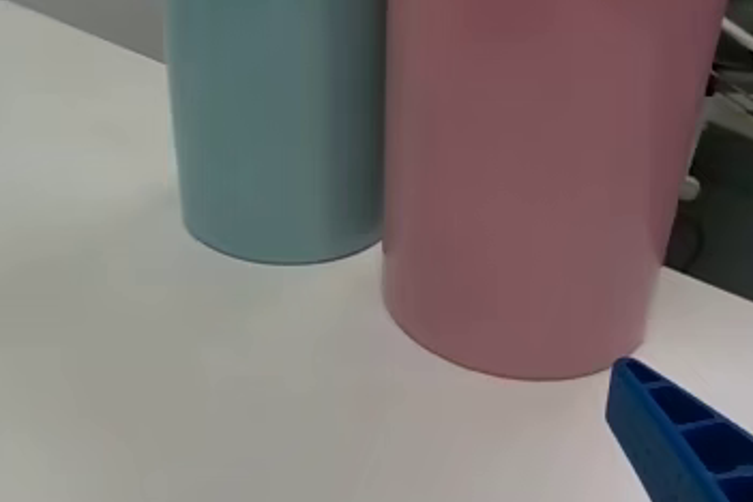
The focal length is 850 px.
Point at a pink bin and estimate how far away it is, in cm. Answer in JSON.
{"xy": [545, 89], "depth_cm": 35.2}
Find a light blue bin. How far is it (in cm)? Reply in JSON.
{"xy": [273, 3], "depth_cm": 44.0}
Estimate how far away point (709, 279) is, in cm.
189.2
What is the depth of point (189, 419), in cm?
40.2
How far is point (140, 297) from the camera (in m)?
0.490
